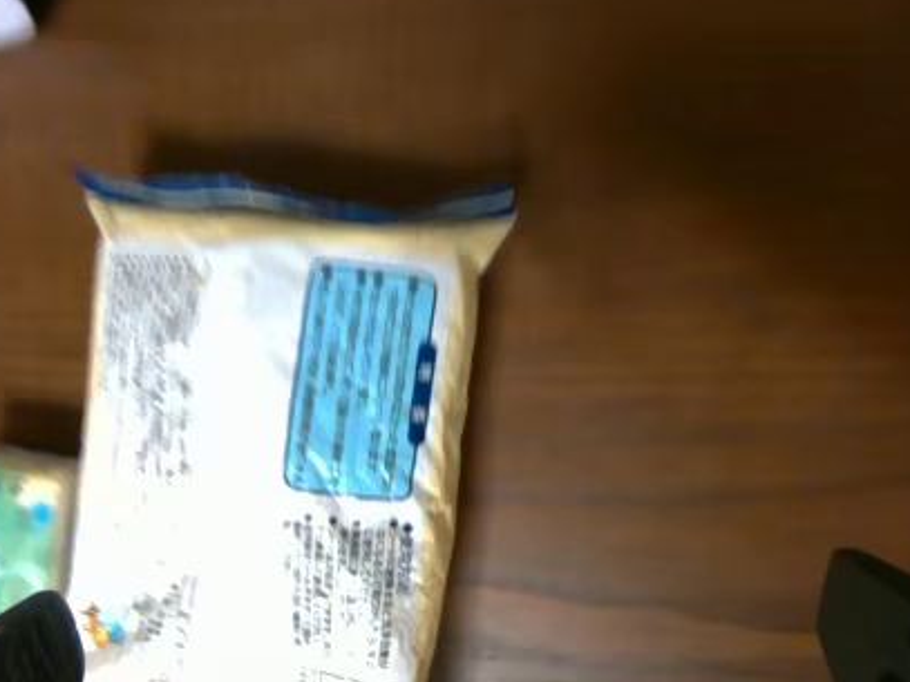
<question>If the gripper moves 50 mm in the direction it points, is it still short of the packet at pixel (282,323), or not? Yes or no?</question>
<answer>Yes.</answer>
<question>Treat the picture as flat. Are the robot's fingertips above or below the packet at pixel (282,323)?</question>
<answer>In the picture, the robot's fingertips are below the packet at pixel (282,323).</answer>
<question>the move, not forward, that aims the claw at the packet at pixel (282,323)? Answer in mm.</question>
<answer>Go 39 mm to the left and 1 mm up.</answer>
